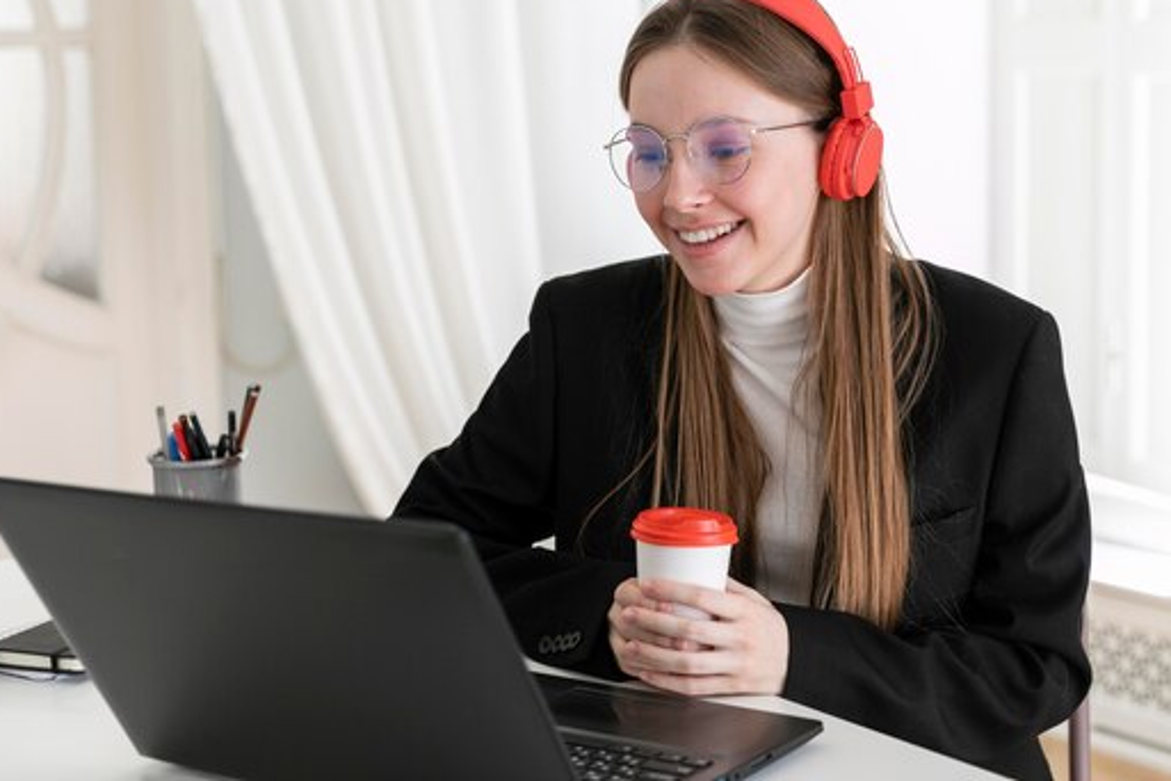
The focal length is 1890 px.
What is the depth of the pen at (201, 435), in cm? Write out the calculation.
Edges: (195, 412), (204, 460)
Real span across the view: about 4.6 cm
Span in the image = sqrt((204 - 195)^2 + (460 - 412)^2) = 49 px
Depth = focal length * real span / span in the image = 1890 * 4.6 / 49 = 177.4 cm
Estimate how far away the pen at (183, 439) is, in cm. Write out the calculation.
Edges: (176, 419), (187, 461)
Real span across the view: about 4.2 cm
Span in the image = sqrt((187 - 176)^2 + (461 - 419)^2) = 43 px
Depth = focal length * real span / span in the image = 1890 * 4.2 / 43 = 184.6 cm
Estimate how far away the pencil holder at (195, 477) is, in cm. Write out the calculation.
Edges: (151, 475), (241, 478)
Real span across the view: about 8.4 cm
Span in the image = sqrt((241 - 151)^2 + (478 - 475)^2) = 90 px
Depth = focal length * real span / span in the image = 1890 * 8.4 / 90 = 176.4 cm
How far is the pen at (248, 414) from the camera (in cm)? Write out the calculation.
Edges: (255, 384), (236, 454)
Real span across the view: about 7.4 cm
Span in the image = sqrt((255 - 236)^2 + (454 - 384)^2) = 73 px
Depth = focal length * real span / span in the image = 1890 * 7.4 / 73 = 191.6 cm
